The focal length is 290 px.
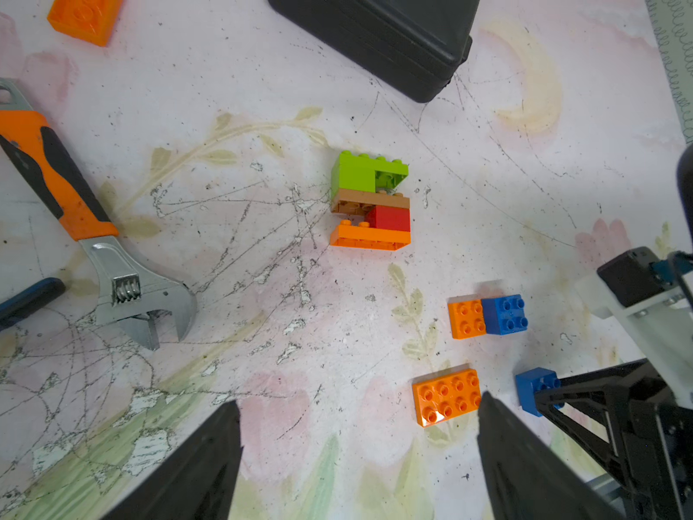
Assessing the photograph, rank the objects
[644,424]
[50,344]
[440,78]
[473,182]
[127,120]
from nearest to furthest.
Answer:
[644,424] → [50,344] → [127,120] → [440,78] → [473,182]

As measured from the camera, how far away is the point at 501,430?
0.081 metres

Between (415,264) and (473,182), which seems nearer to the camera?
(415,264)

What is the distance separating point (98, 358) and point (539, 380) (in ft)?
1.155

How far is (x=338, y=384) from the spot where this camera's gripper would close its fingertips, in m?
0.153

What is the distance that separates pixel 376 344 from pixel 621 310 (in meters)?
0.180

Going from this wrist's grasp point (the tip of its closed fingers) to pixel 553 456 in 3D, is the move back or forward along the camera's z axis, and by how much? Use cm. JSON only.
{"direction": "back", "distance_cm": 2.9}

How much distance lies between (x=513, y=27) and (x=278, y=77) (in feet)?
1.086

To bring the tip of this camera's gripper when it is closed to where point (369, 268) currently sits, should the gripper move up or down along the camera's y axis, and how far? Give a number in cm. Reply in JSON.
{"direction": "up", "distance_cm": 4.1}

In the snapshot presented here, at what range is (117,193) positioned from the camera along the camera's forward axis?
219 millimetres

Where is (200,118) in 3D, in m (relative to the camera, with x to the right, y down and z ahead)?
(-0.119, -0.109, 0.243)

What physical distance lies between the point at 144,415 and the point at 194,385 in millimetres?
33

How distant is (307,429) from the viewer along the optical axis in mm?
230

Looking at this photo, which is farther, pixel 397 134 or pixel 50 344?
pixel 397 134

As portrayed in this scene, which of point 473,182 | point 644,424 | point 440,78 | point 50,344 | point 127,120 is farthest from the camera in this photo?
point 473,182

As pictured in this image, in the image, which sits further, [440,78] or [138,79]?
[440,78]

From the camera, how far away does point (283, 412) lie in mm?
227

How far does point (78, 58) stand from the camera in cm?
22.6

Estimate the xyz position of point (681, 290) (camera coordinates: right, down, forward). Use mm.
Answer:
(212, 18, 173)

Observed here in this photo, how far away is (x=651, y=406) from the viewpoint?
163 millimetres

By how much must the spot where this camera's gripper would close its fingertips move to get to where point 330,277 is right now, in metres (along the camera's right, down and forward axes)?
(-0.019, -0.034, 0.157)

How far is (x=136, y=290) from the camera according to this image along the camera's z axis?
204mm

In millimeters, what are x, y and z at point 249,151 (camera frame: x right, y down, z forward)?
(-82, -87, 250)

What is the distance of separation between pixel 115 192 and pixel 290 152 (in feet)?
0.434

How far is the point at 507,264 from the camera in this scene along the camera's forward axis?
0.308m

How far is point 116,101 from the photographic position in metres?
0.228

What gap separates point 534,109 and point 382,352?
34.7 cm
